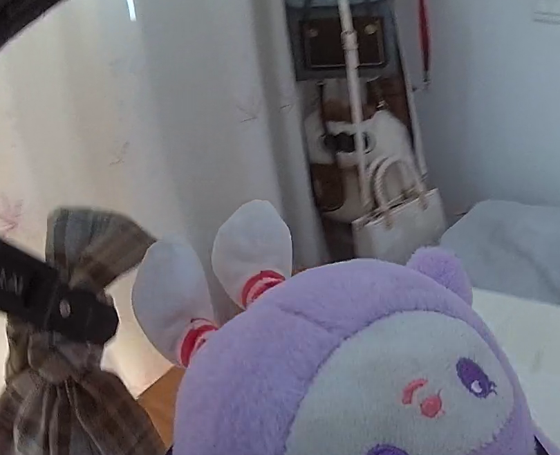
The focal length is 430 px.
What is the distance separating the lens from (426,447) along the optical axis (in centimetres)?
7.0

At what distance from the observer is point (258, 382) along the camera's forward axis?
0.266ft

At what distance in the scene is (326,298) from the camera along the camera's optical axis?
0.091 m

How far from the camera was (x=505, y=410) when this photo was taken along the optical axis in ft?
0.254

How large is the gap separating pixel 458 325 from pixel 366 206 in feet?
1.963

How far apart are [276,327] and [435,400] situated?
0.036m

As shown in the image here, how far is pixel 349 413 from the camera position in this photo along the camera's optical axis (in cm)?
7.5

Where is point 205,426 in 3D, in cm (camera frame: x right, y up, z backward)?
(-1.7, -4.0, -8.2)

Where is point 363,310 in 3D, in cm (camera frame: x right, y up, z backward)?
(1.8, -1.8, -8.9)

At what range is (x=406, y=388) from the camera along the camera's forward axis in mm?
77

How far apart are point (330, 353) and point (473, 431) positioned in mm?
34

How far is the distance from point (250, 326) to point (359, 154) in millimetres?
580

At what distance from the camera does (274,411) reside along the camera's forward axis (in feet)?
0.253

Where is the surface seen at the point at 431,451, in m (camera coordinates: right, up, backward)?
(0.028, -0.043, -0.070)

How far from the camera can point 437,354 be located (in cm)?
8.3

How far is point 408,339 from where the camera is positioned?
0.084 m
